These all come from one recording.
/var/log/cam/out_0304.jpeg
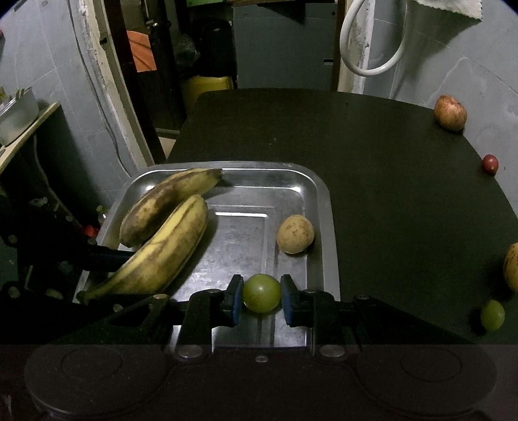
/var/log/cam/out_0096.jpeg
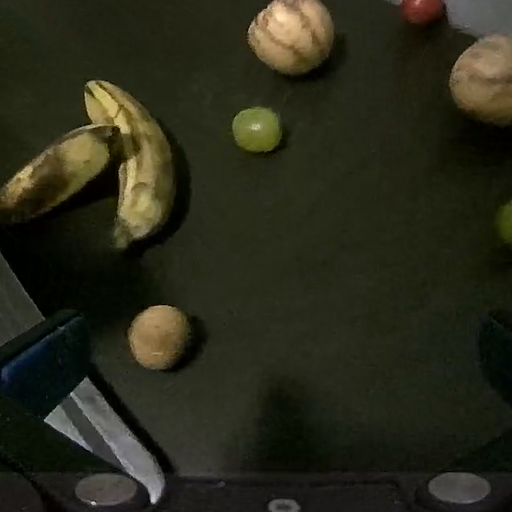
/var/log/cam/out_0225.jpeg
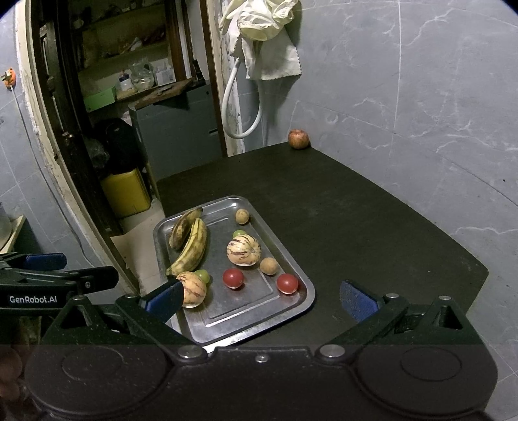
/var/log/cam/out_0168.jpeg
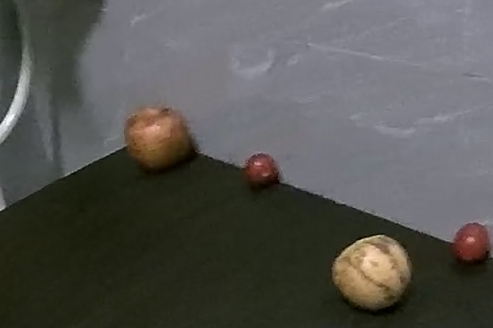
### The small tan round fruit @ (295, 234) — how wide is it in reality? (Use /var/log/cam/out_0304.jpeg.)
2.9 cm, roughly.

